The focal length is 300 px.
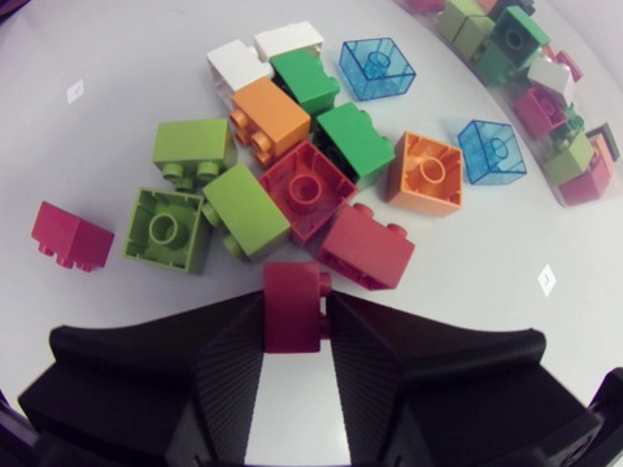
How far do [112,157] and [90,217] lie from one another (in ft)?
0.119

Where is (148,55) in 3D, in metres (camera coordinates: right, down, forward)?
(-0.112, -0.122, 0.153)

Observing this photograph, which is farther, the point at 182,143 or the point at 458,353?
the point at 182,143

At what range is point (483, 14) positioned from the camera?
0.408 ft

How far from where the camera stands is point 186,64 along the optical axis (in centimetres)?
15.3

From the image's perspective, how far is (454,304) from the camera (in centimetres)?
13.5

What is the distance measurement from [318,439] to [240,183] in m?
0.121

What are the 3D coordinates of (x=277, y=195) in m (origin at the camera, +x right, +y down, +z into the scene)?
(-0.015, -0.017, 0.128)

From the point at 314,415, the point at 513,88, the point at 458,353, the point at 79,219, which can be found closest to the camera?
the point at 458,353

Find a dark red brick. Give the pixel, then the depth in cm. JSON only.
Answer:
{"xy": [72, 235], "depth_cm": 9.6}

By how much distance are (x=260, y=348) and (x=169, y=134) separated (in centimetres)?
9.2

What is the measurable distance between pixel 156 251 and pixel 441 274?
0.446ft

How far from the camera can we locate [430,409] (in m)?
0.040

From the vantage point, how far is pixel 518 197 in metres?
0.152

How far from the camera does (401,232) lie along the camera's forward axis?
113 millimetres

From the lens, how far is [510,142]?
0.437 ft

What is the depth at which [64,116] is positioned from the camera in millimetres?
139

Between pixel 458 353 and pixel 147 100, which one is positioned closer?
pixel 458 353
